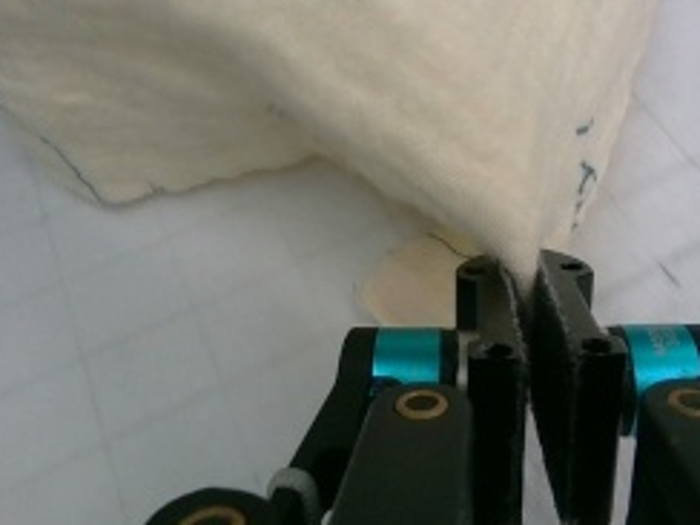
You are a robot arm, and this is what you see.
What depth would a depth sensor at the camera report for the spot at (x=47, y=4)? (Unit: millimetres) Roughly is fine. 102
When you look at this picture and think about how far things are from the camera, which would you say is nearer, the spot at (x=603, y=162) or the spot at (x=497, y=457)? spot at (x=497, y=457)
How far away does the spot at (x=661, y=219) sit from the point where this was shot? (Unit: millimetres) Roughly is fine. 136
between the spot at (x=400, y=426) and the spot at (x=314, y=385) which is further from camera spot at (x=314, y=385)
